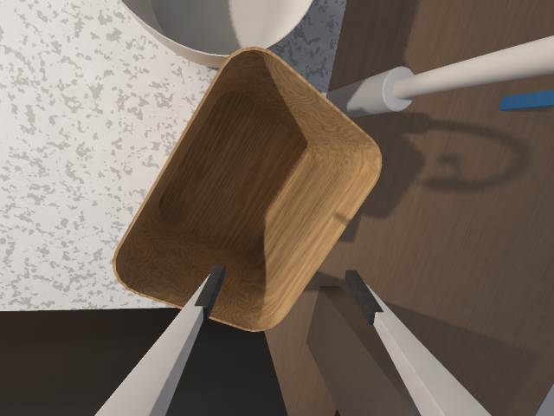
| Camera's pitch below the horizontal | 68 deg |
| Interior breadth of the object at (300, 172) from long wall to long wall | 22 cm |
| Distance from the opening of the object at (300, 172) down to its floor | 24 cm |
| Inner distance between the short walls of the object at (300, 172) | 29 cm |
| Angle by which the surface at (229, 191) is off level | 0 deg |
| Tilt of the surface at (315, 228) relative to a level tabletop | 90 deg |
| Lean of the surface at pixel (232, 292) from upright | 0 deg |
